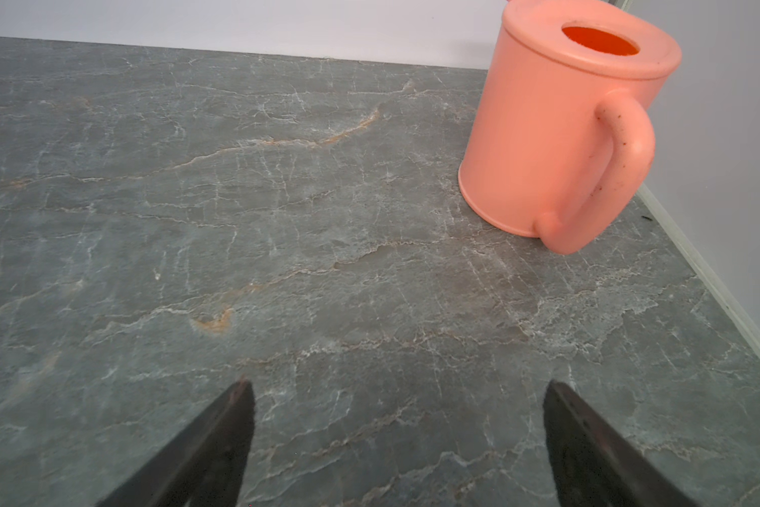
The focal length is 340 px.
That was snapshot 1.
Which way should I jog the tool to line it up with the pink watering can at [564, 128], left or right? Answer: right
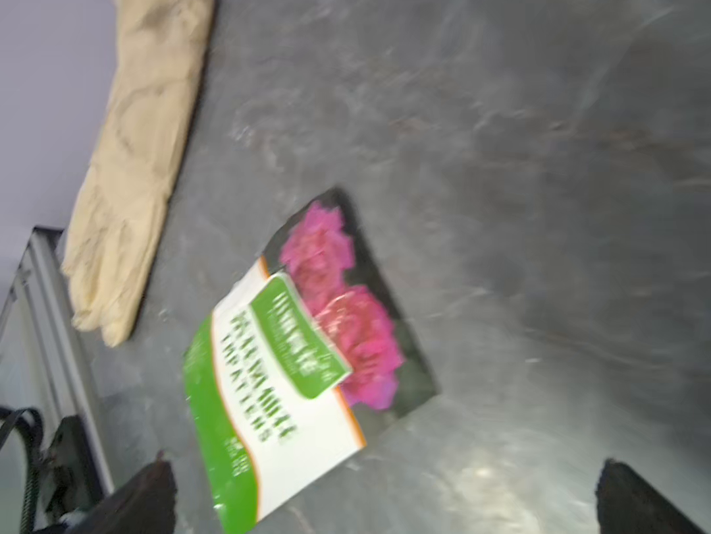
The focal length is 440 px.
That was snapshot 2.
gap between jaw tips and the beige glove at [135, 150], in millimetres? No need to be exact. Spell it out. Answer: three hundred one millimetres
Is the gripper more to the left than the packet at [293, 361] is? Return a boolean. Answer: false
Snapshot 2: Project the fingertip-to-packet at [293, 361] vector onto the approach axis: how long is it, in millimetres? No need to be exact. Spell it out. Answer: one hundred millimetres
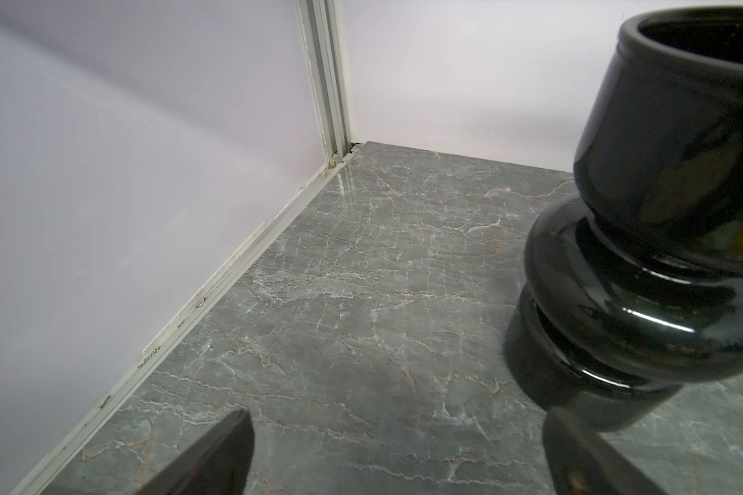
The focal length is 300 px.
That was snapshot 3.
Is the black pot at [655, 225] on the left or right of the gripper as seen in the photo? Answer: right
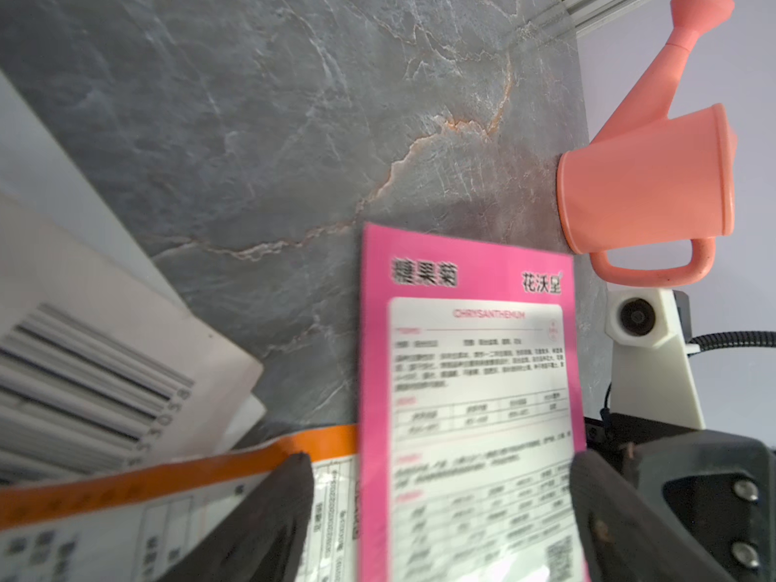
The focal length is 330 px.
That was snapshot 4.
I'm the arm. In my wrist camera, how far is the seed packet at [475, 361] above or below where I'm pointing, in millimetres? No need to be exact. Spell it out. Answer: up by six millimetres
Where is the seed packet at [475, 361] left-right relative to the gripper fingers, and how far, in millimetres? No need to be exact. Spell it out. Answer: right by sixteen millimetres
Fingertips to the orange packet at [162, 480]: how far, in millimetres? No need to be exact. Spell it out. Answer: sixty-five millimetres
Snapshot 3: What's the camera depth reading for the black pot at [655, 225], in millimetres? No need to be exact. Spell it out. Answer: one hundred four millimetres
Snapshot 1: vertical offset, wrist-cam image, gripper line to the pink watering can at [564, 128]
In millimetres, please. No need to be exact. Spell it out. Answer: up by forty-three millimetres
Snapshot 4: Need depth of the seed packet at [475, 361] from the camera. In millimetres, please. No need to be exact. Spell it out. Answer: one hundred twenty-eight millimetres
